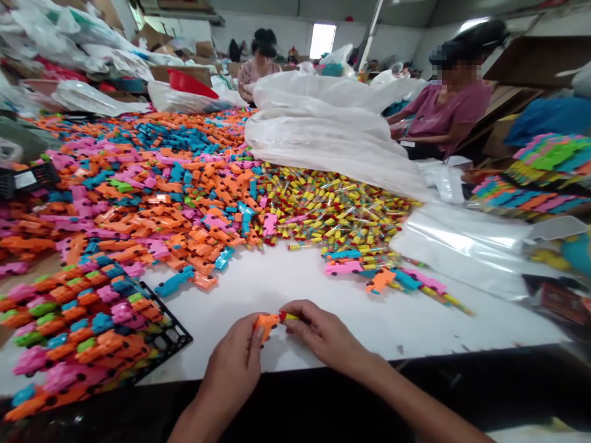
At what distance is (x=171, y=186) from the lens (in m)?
0.462

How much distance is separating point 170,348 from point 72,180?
55.7 centimetres

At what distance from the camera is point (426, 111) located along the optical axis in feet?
4.004

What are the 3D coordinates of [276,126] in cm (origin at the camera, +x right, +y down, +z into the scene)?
(-6.2, -38.6, 60.7)

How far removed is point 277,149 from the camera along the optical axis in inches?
21.60

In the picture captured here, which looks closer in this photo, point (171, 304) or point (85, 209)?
point (171, 304)

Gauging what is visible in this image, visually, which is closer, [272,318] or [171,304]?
[272,318]

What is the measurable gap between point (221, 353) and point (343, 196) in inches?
18.46

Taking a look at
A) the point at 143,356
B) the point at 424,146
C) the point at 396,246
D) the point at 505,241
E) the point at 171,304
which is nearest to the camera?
the point at 143,356

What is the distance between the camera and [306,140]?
59.3 centimetres

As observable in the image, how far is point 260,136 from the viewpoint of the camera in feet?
1.949

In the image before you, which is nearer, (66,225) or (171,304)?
(171,304)

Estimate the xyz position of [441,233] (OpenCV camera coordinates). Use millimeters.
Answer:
(362, 40, 521)

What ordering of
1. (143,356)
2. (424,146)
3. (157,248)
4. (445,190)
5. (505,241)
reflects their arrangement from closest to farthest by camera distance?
(143,356)
(157,248)
(505,241)
(445,190)
(424,146)

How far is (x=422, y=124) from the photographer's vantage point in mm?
1238

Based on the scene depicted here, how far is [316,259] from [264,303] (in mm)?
169

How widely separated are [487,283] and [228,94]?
6.873ft

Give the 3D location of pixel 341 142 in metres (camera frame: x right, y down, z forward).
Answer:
(0.135, -0.309, 0.600)

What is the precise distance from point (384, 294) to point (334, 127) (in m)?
0.694

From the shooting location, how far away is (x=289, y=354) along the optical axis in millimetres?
295

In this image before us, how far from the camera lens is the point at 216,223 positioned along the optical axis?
435 millimetres

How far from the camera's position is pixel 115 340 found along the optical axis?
17.8cm

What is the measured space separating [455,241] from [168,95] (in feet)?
6.324
